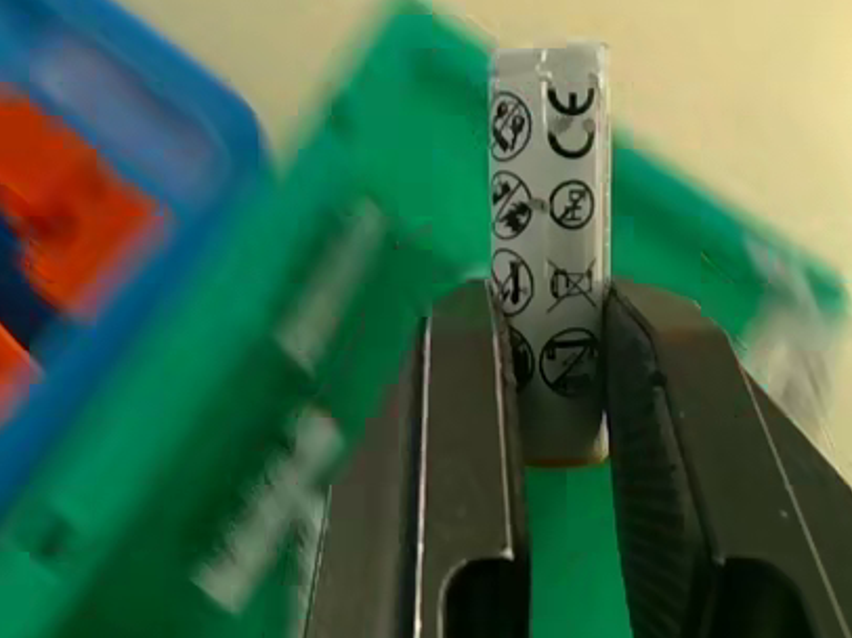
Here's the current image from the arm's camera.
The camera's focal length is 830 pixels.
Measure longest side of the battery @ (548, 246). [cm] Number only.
4.6
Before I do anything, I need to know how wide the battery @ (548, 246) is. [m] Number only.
0.013
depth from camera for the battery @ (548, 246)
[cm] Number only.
9.0
